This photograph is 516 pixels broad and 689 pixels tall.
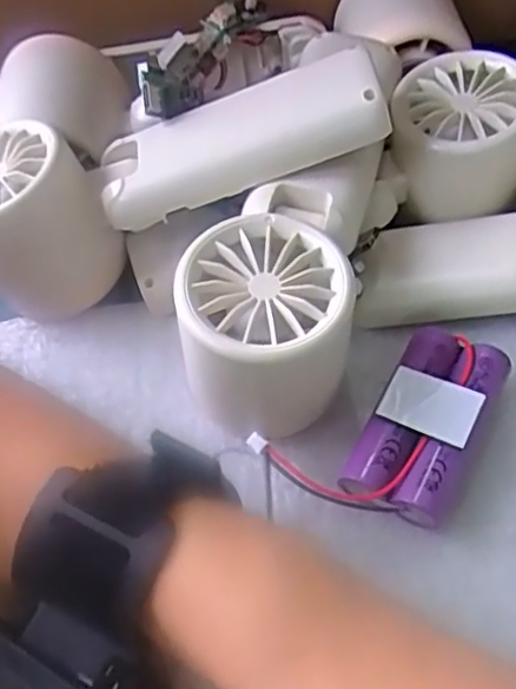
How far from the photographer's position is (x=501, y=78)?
0.910 feet

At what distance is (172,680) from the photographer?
0.581 feet

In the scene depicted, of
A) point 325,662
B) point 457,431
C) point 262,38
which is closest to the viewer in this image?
point 325,662

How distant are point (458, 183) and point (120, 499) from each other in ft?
0.61

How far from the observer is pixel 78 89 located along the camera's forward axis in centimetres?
34.4

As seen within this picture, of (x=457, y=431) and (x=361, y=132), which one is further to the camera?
(x=361, y=132)

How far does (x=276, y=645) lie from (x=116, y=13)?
1.190 feet

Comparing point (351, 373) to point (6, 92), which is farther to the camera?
point (6, 92)

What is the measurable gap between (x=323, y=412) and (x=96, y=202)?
11.4 centimetres

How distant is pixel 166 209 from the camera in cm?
25.7

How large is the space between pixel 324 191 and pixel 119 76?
0.14 metres

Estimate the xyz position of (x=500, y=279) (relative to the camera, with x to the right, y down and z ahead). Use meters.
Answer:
(0.089, -0.023, 0.257)

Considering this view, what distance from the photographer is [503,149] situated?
0.865 ft

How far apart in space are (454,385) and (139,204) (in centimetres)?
12.8

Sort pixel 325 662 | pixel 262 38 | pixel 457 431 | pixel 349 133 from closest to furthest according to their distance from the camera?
pixel 325 662 → pixel 457 431 → pixel 349 133 → pixel 262 38

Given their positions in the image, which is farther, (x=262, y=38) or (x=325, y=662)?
(x=262, y=38)

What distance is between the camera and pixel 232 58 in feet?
1.08

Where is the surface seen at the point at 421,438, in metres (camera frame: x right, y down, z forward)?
(0.053, 0.031, 0.222)

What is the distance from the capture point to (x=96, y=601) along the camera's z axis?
16.4cm

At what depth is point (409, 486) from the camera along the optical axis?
213mm

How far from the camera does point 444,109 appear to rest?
0.888 ft

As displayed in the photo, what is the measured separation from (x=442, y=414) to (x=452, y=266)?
0.07 m

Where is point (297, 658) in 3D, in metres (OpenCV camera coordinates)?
(0.008, 0.063, 0.131)
